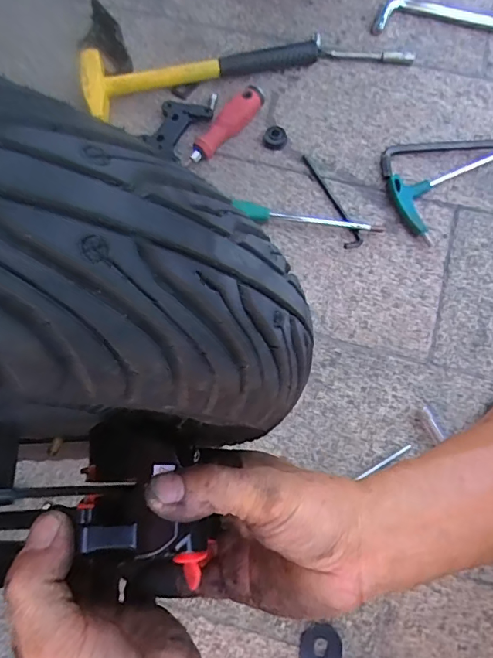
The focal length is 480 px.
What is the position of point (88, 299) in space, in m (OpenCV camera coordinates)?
(-0.041, -0.008, 0.125)

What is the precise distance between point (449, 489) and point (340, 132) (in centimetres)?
50.0

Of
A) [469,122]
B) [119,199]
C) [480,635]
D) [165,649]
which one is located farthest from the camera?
[469,122]

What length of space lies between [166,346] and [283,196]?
18.98 inches

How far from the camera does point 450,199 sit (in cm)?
58.4

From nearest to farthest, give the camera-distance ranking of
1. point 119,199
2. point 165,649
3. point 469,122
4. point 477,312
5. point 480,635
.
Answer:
point 119,199
point 165,649
point 480,635
point 477,312
point 469,122

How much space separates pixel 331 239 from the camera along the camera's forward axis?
0.573 m

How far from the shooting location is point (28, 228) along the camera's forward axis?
0.114 metres

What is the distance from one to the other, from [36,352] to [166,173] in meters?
0.067

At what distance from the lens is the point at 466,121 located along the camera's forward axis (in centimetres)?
61.5

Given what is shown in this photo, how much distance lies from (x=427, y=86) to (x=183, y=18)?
13.66 inches

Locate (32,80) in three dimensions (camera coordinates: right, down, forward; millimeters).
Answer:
(-291, -338, 656)

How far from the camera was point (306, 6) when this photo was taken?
66.9 cm

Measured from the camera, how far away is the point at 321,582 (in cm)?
23.4

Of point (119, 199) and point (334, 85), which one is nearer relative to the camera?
point (119, 199)

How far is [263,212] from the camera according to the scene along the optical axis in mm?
573

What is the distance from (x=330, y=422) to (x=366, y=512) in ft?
0.923

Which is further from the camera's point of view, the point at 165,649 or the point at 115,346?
the point at 165,649

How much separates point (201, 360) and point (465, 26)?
727 millimetres

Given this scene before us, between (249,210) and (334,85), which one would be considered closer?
(249,210)

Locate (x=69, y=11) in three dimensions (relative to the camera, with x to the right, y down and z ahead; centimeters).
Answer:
(-25.1, -45.1, 68.4)

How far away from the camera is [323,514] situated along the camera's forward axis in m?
0.226

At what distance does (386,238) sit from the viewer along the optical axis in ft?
1.876
